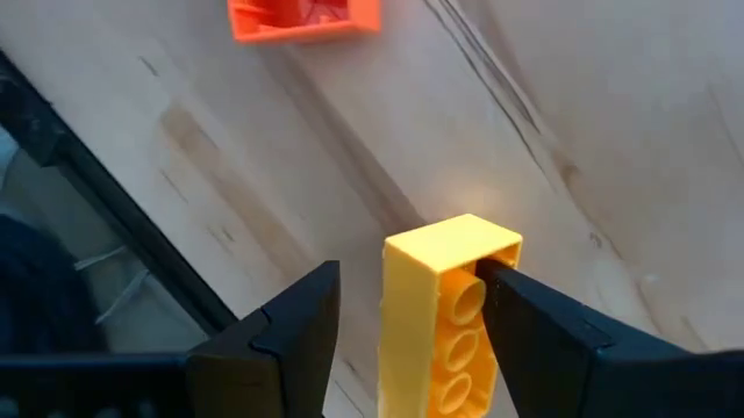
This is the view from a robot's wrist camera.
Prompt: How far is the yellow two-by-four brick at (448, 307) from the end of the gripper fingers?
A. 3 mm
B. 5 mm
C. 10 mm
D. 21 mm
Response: D

